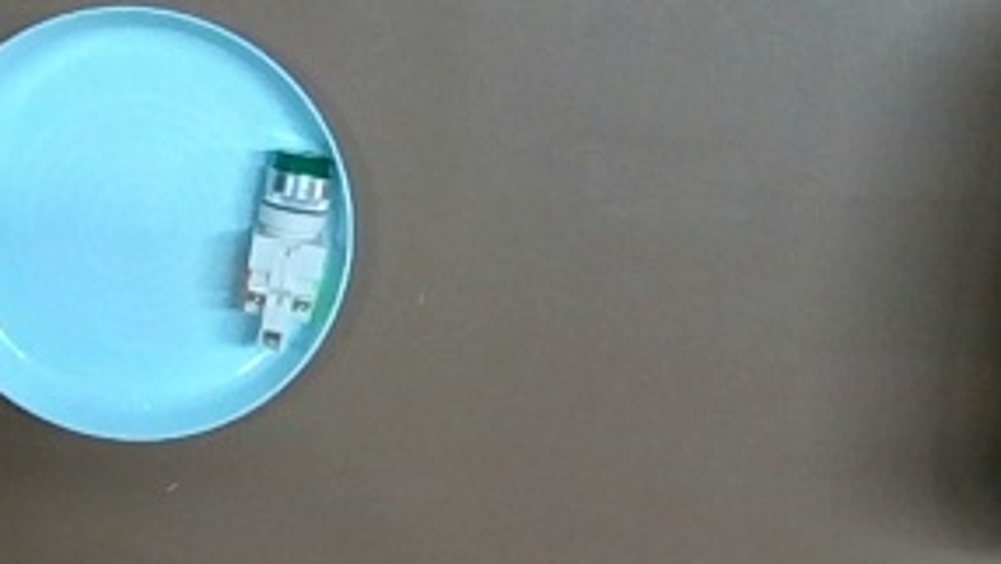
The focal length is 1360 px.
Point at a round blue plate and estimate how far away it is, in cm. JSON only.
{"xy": [85, 194], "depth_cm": 58.0}
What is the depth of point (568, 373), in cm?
60.0
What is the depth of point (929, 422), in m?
0.60
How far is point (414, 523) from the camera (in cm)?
61.6
